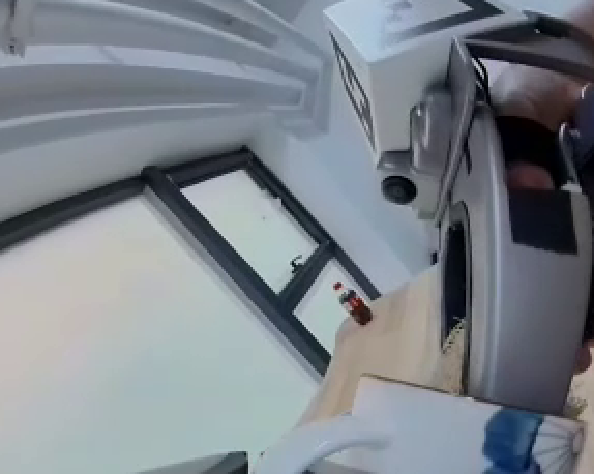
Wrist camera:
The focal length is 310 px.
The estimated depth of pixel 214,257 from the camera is 132 centimeters.
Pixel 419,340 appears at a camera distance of 69 centimeters.
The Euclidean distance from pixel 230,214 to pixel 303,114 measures 117 centimeters.
